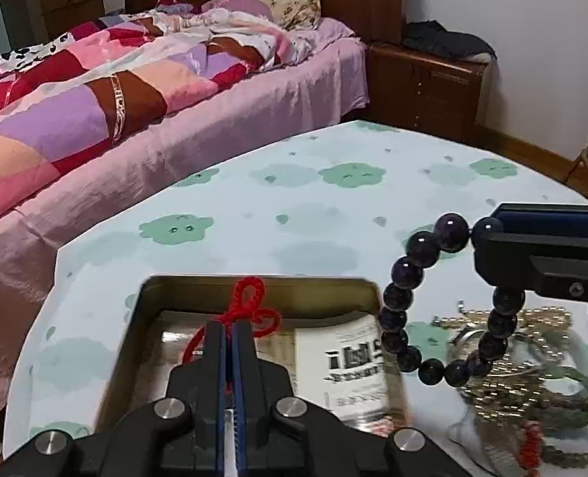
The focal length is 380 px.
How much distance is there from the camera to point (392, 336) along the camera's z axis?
17.4 cm

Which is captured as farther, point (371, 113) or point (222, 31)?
point (371, 113)

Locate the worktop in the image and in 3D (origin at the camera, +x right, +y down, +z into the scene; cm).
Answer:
[343, 203], at (4.8, -3.3, 36.5)

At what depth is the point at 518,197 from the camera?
1.215ft

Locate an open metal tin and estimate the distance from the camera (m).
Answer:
(156, 300), 0.241 m

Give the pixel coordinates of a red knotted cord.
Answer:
[250, 306]

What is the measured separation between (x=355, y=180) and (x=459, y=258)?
13.7 centimetres

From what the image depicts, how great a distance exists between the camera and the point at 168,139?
867 mm

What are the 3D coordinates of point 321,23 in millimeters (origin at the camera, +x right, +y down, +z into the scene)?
(163, -970, 1546)

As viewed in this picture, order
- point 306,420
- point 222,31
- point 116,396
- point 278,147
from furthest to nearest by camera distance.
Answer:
point 222,31 > point 278,147 > point 116,396 > point 306,420

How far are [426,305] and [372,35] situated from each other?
5.382 ft

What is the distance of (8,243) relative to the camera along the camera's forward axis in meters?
0.576

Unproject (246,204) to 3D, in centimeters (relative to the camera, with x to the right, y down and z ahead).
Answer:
(-4.5, -3.2, 36.1)

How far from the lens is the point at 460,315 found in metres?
0.268

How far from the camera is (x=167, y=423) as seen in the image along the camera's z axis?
7.0cm

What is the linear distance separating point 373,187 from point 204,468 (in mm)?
349

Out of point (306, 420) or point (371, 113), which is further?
point (371, 113)

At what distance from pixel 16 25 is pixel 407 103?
11.030 ft

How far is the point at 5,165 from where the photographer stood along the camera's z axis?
1.958ft

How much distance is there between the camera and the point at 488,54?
1.388 metres

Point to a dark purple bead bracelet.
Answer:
(425, 294)
